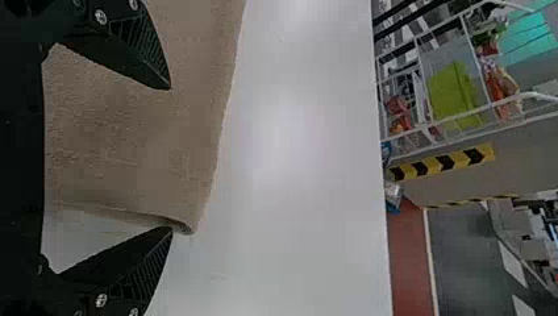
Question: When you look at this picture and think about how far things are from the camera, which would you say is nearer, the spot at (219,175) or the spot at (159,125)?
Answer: spot at (159,125)

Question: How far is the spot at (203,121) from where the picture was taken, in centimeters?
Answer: 27.0

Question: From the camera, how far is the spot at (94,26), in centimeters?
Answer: 12.1

